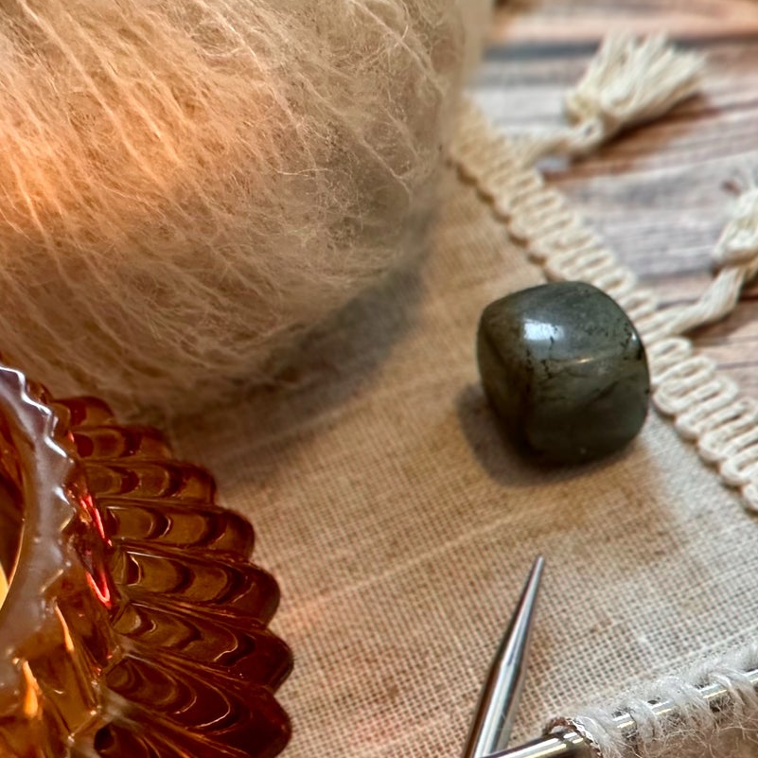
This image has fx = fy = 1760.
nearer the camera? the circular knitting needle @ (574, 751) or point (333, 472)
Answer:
The circular knitting needle @ (574, 751) is closer.
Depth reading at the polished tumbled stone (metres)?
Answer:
Around 0.217 m.
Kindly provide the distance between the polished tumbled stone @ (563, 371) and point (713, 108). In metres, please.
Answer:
It comes to 0.071 m.
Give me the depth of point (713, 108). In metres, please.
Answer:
0.265 m, roughly.
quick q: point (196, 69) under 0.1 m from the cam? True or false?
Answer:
false
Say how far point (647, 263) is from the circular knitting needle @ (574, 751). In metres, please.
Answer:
Just about 0.086 m.
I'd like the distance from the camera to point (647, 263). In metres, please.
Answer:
Roughly 0.247 m.
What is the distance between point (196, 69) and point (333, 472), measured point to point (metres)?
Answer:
Roughly 0.057 m.
